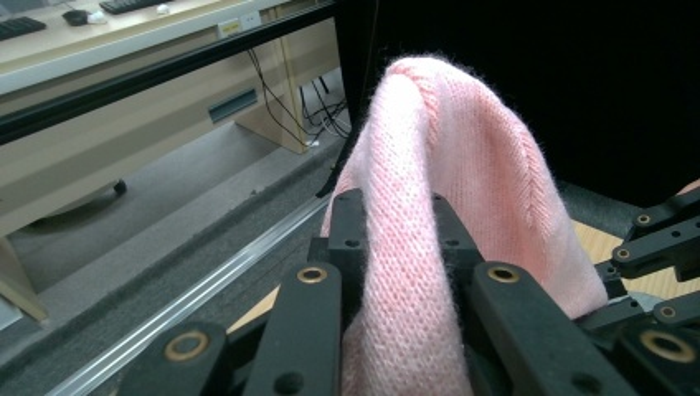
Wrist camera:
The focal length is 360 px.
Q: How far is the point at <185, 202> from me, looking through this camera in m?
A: roughly 1.52 m
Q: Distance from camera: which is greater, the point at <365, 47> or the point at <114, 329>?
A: the point at <365, 47>
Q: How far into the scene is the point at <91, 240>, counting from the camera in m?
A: roughly 1.40 m
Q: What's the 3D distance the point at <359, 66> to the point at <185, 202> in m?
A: roughly 0.91 m
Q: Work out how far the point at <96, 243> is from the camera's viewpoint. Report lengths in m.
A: roughly 1.38 m
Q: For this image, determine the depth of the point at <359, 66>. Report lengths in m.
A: roughly 1.38 m
